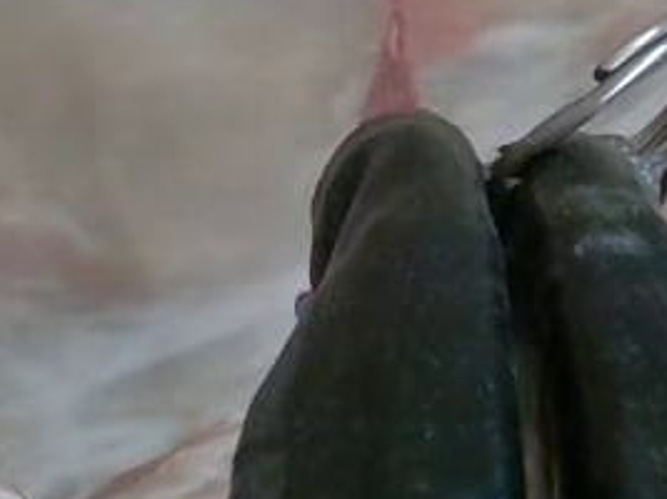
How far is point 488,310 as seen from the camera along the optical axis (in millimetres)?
66

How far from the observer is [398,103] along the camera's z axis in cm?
25.7

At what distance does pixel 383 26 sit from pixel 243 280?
0.104 meters

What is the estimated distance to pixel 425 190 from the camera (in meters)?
0.077

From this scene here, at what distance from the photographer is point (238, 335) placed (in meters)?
0.334

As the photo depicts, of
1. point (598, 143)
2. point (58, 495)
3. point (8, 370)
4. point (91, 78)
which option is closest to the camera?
point (598, 143)

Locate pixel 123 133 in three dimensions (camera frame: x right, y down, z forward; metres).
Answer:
(-0.047, -0.026, 0.230)

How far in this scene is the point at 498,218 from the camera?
0.085 meters

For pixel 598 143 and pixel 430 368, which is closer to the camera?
pixel 430 368

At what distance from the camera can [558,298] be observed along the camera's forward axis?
6.8cm

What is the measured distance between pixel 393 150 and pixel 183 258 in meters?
0.204

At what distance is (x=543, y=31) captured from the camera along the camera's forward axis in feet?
0.826

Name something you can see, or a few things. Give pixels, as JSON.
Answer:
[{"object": "key ring", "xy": [658, 71]}]

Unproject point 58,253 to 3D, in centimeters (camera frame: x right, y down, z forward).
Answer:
(-6.8, 0.0, 26.1)

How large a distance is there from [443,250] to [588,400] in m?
0.014

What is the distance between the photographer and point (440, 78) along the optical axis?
0.254m

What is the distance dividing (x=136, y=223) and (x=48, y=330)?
49 millimetres
